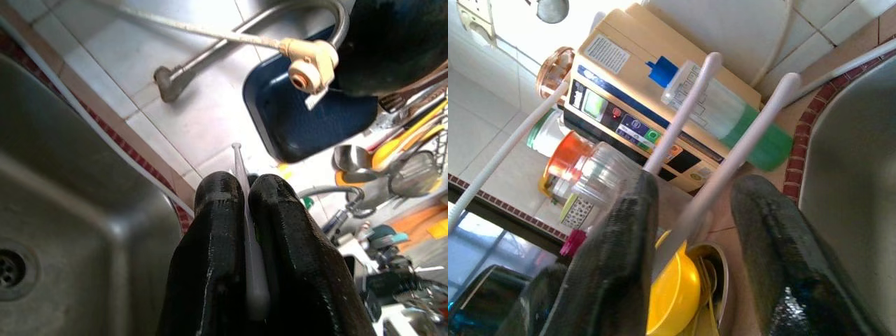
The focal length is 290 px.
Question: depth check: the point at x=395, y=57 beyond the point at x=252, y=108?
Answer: No

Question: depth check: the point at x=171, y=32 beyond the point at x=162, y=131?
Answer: No

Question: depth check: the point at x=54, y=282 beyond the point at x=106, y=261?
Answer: No

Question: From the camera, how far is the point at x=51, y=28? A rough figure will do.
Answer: 392 mm

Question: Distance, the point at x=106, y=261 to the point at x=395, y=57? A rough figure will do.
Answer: 566 mm

